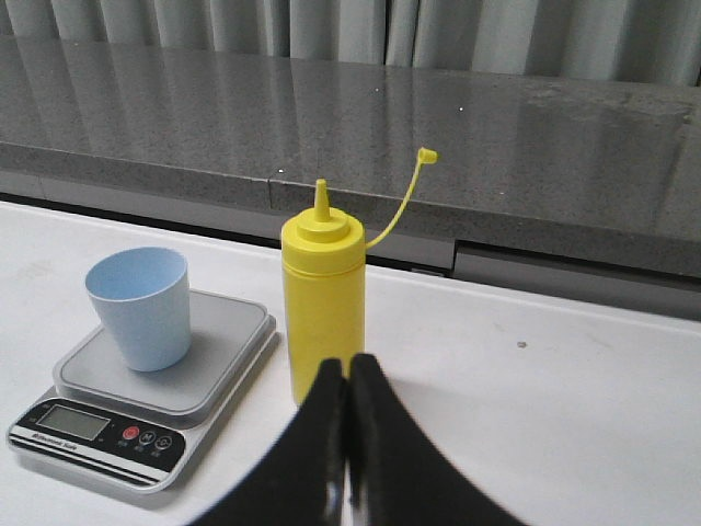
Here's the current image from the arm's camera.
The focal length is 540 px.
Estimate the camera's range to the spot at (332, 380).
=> It's 100 millimeters away.
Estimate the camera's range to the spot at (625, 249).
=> It's 535 millimeters away.
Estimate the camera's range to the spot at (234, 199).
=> It's 658 millimeters away.
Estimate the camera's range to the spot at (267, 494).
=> It's 67 millimeters away.
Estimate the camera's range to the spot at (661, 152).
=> It's 707 millimeters away.
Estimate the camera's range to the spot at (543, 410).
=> It's 458 millimeters away.
